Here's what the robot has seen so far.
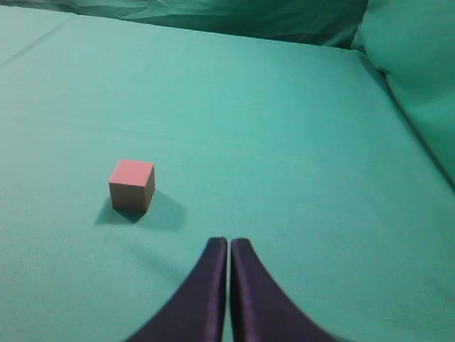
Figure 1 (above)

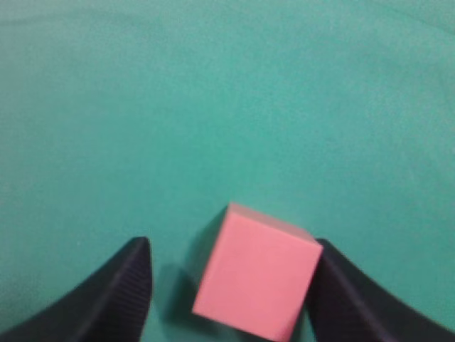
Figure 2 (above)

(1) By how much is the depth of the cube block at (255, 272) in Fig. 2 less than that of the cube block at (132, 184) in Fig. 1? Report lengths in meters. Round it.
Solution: 0.17m.
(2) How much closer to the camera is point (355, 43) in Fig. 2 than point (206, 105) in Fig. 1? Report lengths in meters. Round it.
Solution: 0.30m.
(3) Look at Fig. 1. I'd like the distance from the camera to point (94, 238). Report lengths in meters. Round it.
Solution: 0.27m.
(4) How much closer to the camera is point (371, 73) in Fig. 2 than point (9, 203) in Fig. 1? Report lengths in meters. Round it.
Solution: 0.16m.
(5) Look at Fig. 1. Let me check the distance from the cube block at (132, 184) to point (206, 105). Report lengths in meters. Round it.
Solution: 0.19m.
